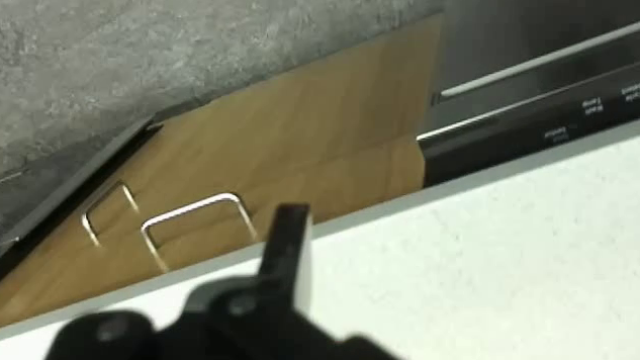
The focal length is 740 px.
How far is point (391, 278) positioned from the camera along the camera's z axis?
56.3cm

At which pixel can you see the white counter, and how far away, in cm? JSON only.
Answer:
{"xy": [570, 278], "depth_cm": 53.7}

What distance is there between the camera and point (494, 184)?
1.712ft

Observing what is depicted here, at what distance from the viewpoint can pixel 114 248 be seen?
2.628ft

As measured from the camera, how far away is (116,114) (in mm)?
1580

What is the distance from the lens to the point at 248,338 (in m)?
0.11

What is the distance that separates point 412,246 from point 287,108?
54.8 cm

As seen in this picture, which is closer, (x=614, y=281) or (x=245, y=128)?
(x=614, y=281)

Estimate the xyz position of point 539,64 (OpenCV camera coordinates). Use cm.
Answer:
(20.5, -10.8, 67.7)

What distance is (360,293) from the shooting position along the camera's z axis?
57.3 cm

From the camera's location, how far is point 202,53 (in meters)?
1.49

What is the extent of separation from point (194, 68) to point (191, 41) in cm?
5.4

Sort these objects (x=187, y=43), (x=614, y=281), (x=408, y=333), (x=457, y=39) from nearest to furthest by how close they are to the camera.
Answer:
1. (x=614, y=281)
2. (x=408, y=333)
3. (x=457, y=39)
4. (x=187, y=43)

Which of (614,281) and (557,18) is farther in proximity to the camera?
(557,18)

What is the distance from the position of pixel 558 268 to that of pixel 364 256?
142 millimetres

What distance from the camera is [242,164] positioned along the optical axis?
0.89 meters

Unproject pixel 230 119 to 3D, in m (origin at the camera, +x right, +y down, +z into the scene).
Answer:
(-0.140, -0.095, 1.170)

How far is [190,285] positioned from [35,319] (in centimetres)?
16.6
